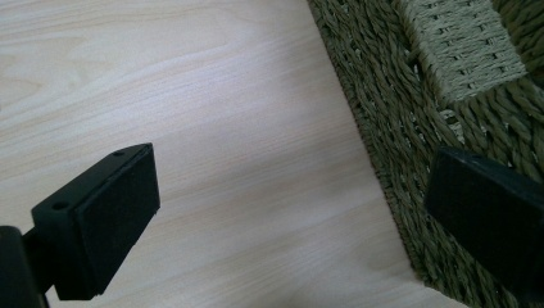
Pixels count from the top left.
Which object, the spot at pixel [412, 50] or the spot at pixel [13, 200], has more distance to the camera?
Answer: The spot at pixel [13, 200]
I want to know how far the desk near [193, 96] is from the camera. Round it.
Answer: 0.18 m
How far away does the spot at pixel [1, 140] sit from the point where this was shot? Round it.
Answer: 0.17 m
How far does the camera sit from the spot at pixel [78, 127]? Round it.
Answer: 0.17 m
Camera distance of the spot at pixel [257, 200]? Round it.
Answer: 0.18 m
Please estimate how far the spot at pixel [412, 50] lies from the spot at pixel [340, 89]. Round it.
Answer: 0.07 m
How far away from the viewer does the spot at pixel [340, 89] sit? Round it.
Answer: 0.20 m
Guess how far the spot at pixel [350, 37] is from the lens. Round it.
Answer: 0.17 m
